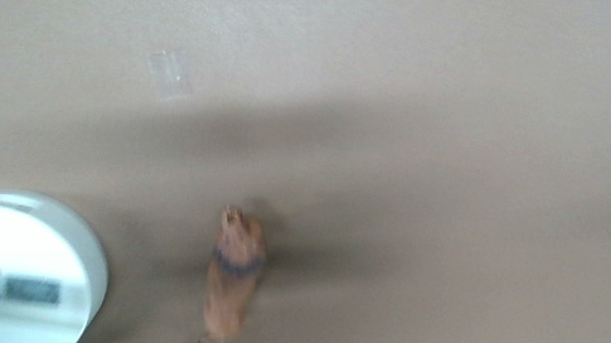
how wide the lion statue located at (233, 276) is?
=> approx. 3.1 cm
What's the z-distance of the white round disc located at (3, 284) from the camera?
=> approx. 30.6 cm
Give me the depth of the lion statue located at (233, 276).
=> approx. 28.4 cm
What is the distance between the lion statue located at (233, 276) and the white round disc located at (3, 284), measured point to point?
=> approx. 15.2 cm
